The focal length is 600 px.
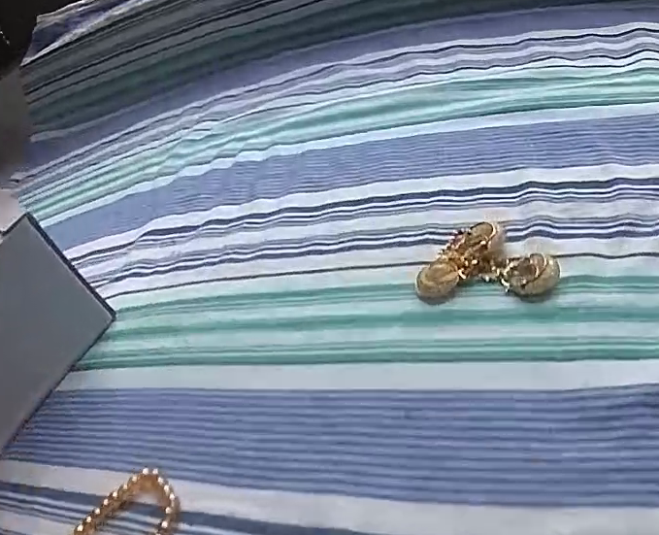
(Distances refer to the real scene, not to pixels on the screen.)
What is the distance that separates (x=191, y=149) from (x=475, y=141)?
27.2 centimetres

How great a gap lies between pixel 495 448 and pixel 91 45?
0.717 m

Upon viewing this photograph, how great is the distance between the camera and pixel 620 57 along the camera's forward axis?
39.7cm

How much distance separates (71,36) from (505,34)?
561 millimetres

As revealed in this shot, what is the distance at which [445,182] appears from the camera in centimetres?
35.6

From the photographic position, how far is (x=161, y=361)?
1.128 feet

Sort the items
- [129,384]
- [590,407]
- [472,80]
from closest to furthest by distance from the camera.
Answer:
[590,407] < [129,384] < [472,80]

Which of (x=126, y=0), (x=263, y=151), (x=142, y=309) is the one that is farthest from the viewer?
(x=126, y=0)

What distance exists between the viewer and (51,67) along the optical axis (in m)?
0.741

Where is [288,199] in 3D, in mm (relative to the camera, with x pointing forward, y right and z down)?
(406, -28, -47)

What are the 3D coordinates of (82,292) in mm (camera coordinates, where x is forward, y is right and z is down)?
(374, -164, 10)

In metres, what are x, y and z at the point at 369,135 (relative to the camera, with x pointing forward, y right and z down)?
(0.432, 0.026, -0.097)

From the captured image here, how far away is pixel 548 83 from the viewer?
401 millimetres

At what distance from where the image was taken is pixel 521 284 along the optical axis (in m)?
0.271

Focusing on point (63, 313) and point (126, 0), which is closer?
point (63, 313)

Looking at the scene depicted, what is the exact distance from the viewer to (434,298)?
0.293 m

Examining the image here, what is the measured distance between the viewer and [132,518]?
0.271 m

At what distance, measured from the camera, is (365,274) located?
12.77 inches

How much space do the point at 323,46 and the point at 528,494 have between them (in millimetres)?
511

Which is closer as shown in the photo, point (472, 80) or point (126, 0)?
point (472, 80)

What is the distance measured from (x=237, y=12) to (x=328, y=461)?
1.758ft

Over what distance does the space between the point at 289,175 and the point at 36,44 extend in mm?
598

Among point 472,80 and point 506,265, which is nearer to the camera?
point 506,265
